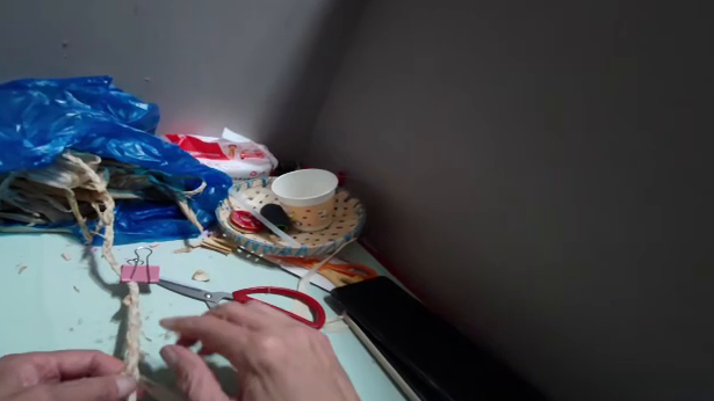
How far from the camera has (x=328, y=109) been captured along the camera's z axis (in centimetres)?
57.2

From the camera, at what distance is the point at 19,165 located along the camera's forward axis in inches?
9.22

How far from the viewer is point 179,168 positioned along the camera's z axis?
0.35 m

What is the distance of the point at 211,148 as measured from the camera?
491mm

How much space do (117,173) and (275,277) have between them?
0.22 meters

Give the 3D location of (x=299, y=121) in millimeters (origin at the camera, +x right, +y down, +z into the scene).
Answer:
(-87, -162, 568)

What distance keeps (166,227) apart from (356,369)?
0.835ft

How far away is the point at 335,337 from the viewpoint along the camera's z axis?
1.024ft

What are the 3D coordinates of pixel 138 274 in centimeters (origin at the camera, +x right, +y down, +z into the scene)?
(-17.5, 8.2, 25.9)

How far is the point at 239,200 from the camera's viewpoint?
453mm

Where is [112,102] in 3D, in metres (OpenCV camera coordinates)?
(-0.268, -0.153, 0.353)

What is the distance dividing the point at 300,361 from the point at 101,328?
176 millimetres

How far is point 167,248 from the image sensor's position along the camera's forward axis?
1.113 ft

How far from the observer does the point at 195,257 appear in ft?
1.12

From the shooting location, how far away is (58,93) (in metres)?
0.32
